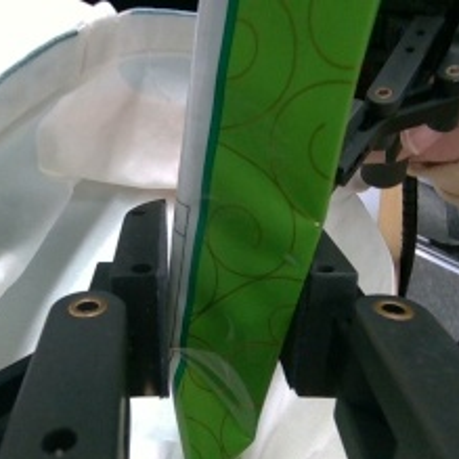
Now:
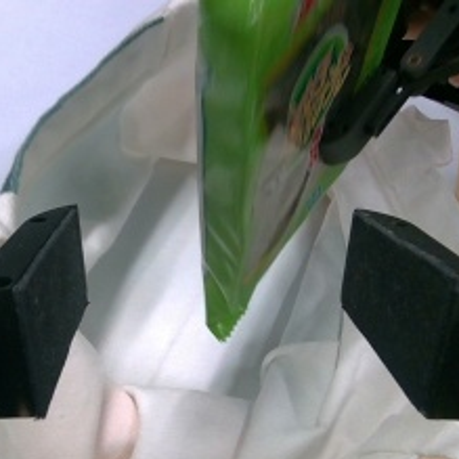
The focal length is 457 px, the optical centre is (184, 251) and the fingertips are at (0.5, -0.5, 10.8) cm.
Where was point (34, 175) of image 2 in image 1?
out of view
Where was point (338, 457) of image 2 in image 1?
out of view
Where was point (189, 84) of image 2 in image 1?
[113, 102]
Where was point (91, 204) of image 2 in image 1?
out of view
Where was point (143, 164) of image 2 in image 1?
[62, 185]
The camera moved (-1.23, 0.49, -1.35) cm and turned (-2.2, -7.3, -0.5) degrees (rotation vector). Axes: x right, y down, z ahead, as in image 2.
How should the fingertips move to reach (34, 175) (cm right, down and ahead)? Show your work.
Same point in image 1: out of view, so can't triangulate
Estimated depth ≈ 16.8 cm
Right of the camera = (x - centre x) * depth / focal length = (34 - 184) * 16.8 / 457 = -5.5 cm
Down from the camera = (y - centre y) * depth / focal length = (175 - 251) * 16.8 / 457 = -2.8 cm
Offset = (right, down, depth) - fingertips = (-5.5, -2.8, 16.8) - (0.5, -0.5, 10.8) = (-6.0, -2.3, 6.0) cm
Between the fingers? no
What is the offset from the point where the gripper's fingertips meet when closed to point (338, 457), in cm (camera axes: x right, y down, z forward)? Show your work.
Same point in image 1: out of view, so can't triangulate
Estimated depth ≈ 18.8 cm
Right of the camera = (x - centre x) * depth / focal length = (338 - 184) * 18.8 / 457 = 6.3 cm
Down from the camera = (y - centre y) * depth / focal length = (457 - 251) * 18.8 / 457 = 8.5 cm
Offset = (right, down, depth) - fingertips = (6.3, 8.5, 18.8) - (0.5, -0.5, 10.8) = (5.8, 9.0, 8.0) cm
Between the fingers? no
